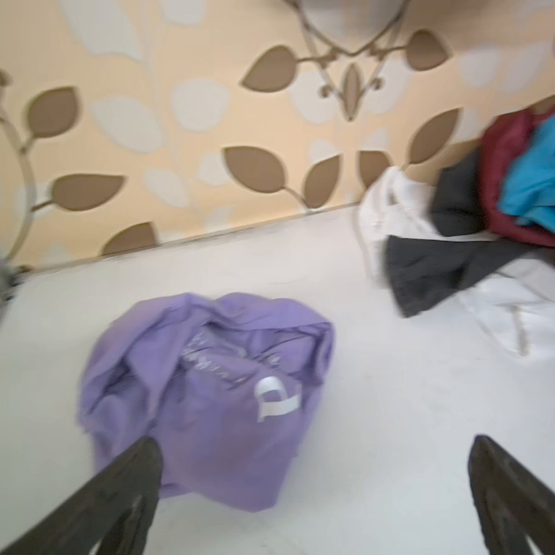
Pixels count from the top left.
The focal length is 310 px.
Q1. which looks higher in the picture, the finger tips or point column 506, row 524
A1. the finger tips

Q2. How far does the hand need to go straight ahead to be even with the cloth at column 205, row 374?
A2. 146 mm

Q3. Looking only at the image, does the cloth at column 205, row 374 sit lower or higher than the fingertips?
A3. higher

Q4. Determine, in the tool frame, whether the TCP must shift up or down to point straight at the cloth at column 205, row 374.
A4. down

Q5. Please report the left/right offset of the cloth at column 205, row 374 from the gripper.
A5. 95 mm left

